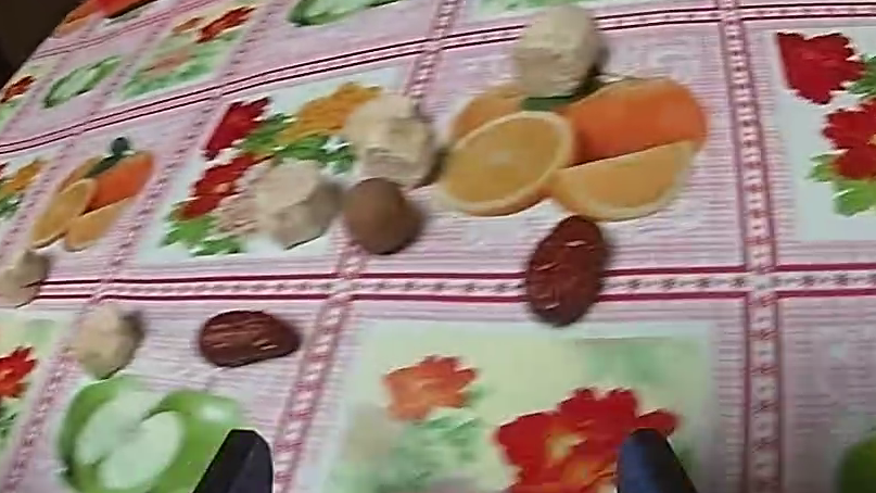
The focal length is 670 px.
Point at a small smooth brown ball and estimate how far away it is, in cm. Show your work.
Location: (379, 217)
Endpoints: (356, 183), (402, 248)
Apparent span = √((402 − 356)² + (248 − 183)²) = 80 px
Actual span ≈ 2.3 cm
Depth = focal length × actual span / apparent span = 670 × 2.3 / 80 = 19.3 cm
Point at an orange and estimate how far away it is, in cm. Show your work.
Location: (499, 167)
Endpoints: (444, 200), (570, 130)
Apparent span = √((570 − 444)² + (200 − 130)²) = 144 px
Actual span ≈ 4.7 cm
Depth = focal length × actual span / apparent span = 670 × 4.7 / 144 = 21.9 cm
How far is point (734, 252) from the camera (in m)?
0.162
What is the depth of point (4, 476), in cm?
20.6
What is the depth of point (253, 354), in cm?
19.0
